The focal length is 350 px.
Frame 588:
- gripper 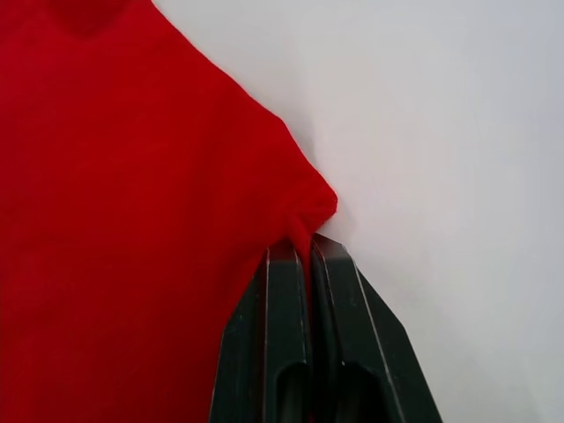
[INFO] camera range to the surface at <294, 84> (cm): 12.0
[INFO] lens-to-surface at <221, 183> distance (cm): 10.4
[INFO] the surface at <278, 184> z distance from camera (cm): 9.7
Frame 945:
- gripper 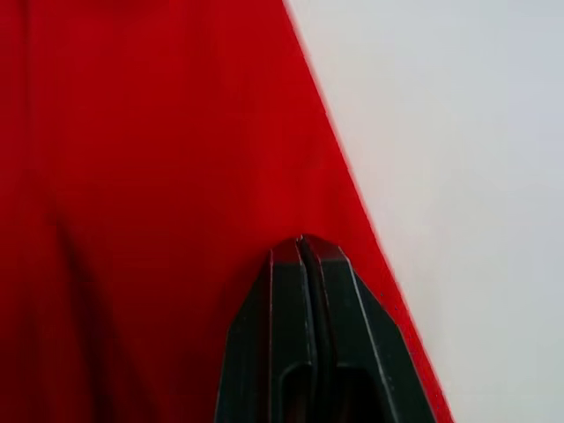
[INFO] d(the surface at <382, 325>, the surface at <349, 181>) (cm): 5.3
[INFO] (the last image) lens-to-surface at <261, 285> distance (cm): 7.0
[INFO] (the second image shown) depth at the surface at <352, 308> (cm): 6.2
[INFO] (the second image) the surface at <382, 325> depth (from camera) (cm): 6.1
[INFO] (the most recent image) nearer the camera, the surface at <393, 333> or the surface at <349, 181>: surface at <393, 333>
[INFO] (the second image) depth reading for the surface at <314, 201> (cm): 10.0
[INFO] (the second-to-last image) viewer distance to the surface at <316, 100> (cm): 11.7
